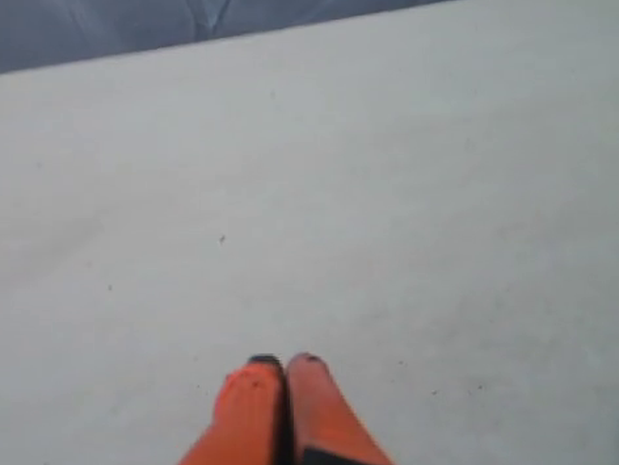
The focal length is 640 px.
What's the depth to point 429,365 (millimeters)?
That's 400mm.
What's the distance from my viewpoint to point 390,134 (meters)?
It's 0.527m away.
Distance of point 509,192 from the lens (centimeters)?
It's 49.0cm away.
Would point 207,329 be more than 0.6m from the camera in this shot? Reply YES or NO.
NO.
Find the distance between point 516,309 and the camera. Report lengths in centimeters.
Looks like 42.6cm.
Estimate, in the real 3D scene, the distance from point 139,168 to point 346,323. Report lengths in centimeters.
Looks like 20.7cm.
